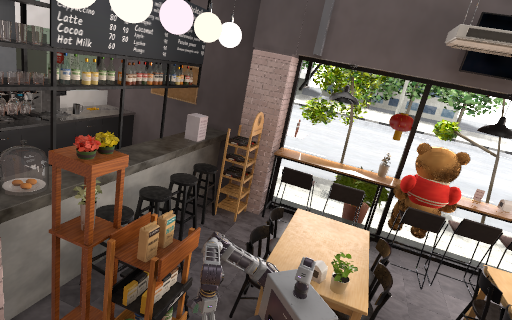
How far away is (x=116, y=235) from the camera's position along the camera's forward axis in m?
1.72

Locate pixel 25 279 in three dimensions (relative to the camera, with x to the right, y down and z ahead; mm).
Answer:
(-1792, 929, 2488)

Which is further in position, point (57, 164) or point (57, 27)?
point (57, 27)

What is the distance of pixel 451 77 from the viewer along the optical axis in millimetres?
3871

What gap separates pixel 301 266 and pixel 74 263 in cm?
245.6

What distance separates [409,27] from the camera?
12.807 feet

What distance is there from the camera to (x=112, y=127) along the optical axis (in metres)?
5.39

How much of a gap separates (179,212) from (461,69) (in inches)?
157.49

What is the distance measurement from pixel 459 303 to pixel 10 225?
179.11 inches

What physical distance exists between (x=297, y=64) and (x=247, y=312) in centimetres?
332.0

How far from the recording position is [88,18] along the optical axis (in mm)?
2684

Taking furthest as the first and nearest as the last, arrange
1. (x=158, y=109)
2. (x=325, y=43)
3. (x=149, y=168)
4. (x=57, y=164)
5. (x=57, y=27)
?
(x=158, y=109), (x=325, y=43), (x=149, y=168), (x=57, y=27), (x=57, y=164)

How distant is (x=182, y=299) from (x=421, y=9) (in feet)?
13.28

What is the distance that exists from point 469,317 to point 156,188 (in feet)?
11.22

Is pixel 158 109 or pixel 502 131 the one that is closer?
pixel 502 131

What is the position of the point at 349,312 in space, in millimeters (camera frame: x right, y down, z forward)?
(670, 1092, 2292)

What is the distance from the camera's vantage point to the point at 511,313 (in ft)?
8.38

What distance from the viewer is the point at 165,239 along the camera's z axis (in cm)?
183.3

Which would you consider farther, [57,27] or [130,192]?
[130,192]

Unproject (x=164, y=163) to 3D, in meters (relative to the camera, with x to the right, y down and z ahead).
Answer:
(-1.117, 0.043, 3.908)

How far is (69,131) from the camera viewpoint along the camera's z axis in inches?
181.42

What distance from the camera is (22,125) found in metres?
3.93

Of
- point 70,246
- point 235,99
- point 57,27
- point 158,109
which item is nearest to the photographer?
point 57,27
